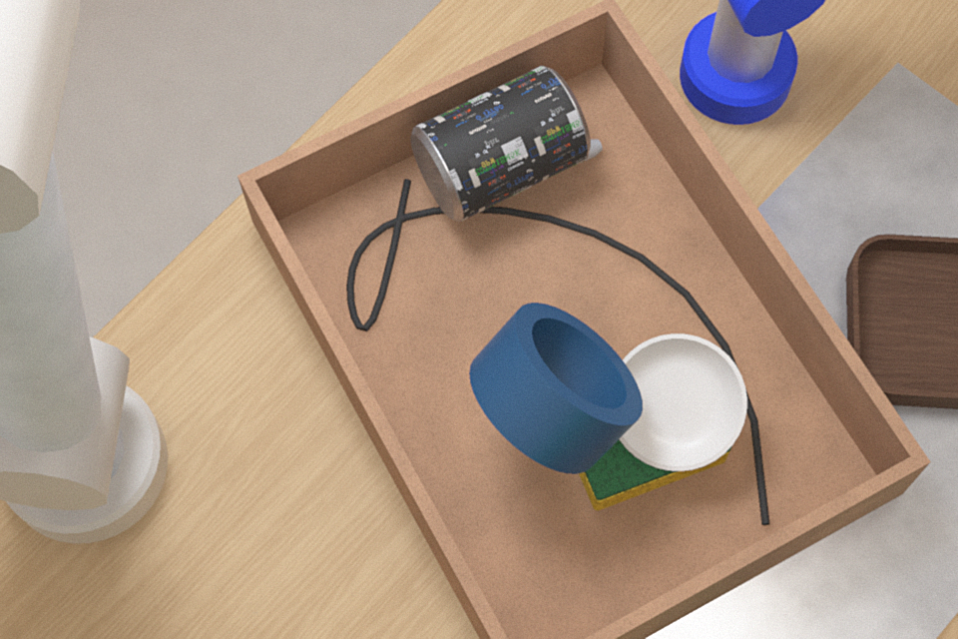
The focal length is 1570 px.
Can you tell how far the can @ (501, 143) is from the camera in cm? 108.0 cm.
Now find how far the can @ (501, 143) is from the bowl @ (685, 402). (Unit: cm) 21.7 cm.
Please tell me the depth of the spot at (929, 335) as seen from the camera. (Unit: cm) 111.1 cm.
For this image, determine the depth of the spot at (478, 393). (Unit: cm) 97.8 cm.
